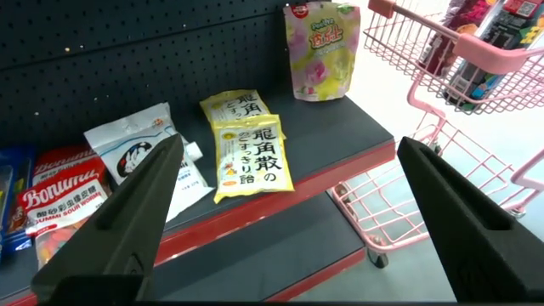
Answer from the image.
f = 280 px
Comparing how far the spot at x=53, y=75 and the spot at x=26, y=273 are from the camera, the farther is the spot at x=53, y=75.
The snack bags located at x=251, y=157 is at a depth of 48.9 centimeters.
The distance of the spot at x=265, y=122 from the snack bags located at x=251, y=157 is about 10.2 centimeters.
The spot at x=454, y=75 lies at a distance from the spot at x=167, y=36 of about 50.1 centimeters.
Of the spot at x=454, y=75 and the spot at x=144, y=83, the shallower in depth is the spot at x=454, y=75.
